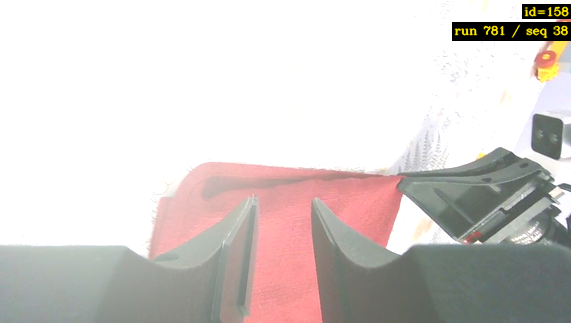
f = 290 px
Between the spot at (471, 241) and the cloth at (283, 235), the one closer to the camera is the cloth at (283, 235).
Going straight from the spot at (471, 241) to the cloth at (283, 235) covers 20 centimetres.
